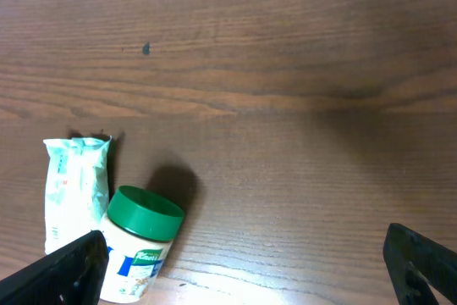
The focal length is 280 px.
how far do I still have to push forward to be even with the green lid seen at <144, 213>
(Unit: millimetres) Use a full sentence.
Counting only the direction the gripper points, the green lid seen at <144, 213> is ahead of the jaw tips by 112 millimetres.
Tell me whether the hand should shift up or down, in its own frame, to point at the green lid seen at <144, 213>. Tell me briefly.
It's down.
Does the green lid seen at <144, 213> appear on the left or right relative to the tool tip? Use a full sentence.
The side of the gripper that the green lid seen at <144, 213> is on is the left.
